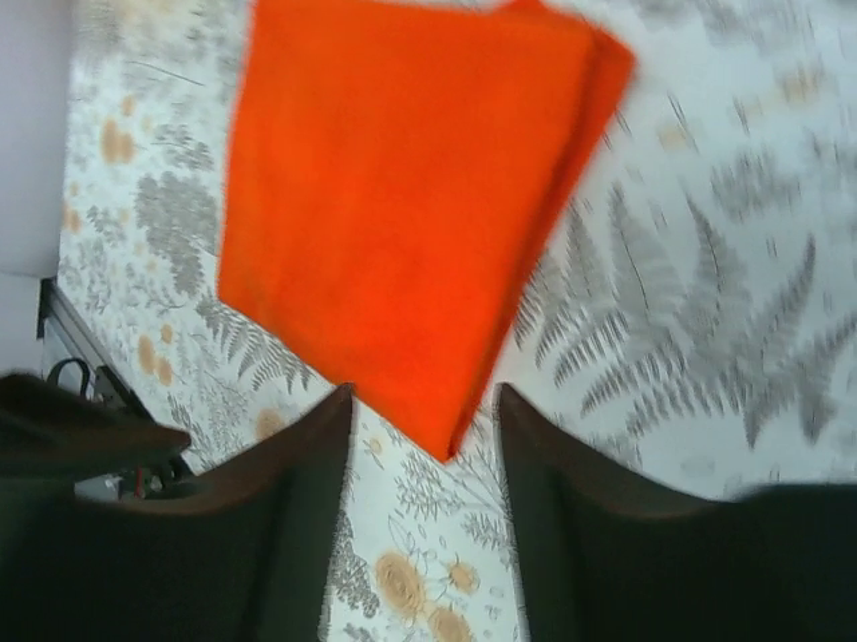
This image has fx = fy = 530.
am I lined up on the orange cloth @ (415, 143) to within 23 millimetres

Yes.

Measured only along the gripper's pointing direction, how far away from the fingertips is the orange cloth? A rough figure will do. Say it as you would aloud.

One hundred forty-seven millimetres.

